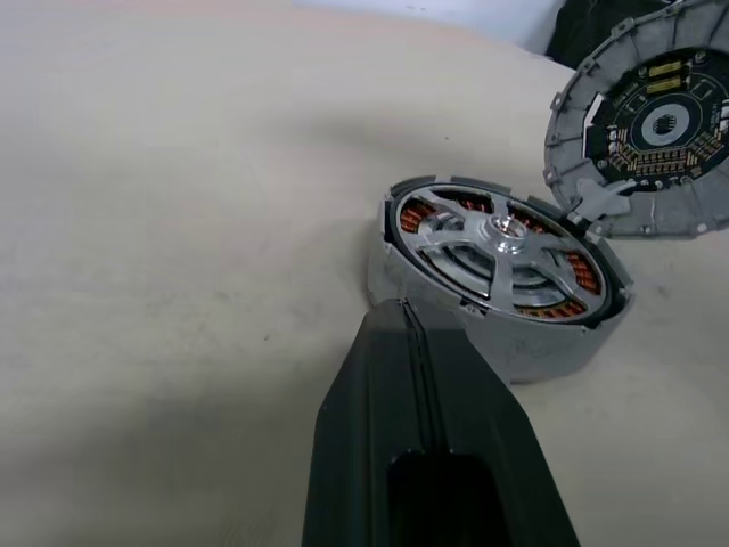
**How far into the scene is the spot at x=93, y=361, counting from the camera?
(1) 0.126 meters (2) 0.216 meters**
1

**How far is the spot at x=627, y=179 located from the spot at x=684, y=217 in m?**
0.023 meters.

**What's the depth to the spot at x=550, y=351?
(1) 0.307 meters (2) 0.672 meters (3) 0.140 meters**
3

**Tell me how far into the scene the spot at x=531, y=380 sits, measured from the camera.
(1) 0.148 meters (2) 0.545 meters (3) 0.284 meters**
1

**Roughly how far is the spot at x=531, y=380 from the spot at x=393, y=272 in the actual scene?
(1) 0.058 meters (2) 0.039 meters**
1

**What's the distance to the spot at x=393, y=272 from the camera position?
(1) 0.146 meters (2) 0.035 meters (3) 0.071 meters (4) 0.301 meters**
1

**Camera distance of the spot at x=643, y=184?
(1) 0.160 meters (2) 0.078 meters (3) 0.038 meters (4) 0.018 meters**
1

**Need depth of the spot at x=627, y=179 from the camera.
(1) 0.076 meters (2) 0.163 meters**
2

